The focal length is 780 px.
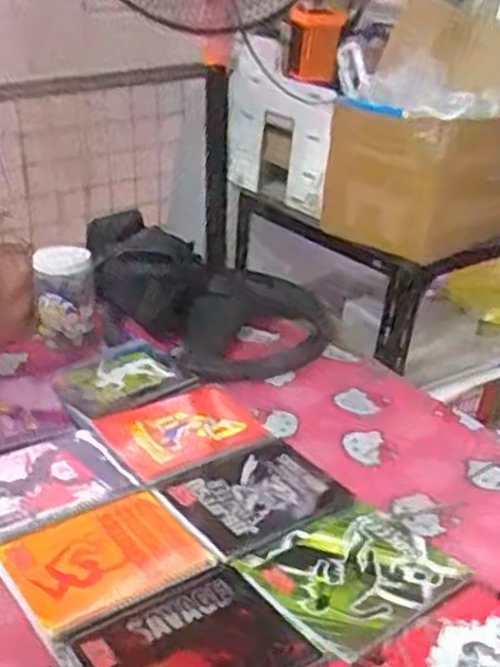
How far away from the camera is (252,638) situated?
2.390ft

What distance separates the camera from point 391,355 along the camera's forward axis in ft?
4.473

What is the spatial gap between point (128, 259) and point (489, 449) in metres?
0.726

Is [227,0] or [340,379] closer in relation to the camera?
[227,0]

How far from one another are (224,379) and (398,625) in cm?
56.3

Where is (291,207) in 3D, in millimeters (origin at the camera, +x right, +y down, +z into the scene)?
(74, -229, 1508)

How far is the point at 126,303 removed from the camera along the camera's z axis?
1.426m

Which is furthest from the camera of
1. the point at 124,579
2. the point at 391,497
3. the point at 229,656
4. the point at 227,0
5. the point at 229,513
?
the point at 227,0

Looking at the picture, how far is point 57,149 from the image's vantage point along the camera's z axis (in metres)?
1.514

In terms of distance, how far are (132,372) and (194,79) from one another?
524 millimetres

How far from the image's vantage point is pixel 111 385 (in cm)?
114.4

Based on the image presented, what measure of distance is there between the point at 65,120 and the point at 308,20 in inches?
18.36

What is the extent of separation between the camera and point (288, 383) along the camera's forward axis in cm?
124.8

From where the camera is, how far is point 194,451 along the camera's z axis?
3.377 feet

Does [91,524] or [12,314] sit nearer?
[91,524]

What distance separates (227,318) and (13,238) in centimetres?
39.5

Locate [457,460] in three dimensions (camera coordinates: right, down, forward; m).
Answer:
(0.286, 0.177, 1.101)

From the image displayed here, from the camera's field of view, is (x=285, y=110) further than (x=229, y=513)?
Yes

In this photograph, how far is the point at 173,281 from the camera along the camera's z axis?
1436mm

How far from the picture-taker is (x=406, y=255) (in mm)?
1347

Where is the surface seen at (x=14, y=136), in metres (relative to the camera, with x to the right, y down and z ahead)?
(-0.389, -0.322, 1.312)

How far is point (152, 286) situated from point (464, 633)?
2.887 feet

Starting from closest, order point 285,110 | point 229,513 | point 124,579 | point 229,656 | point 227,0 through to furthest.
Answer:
point 229,656 → point 124,579 → point 229,513 → point 227,0 → point 285,110
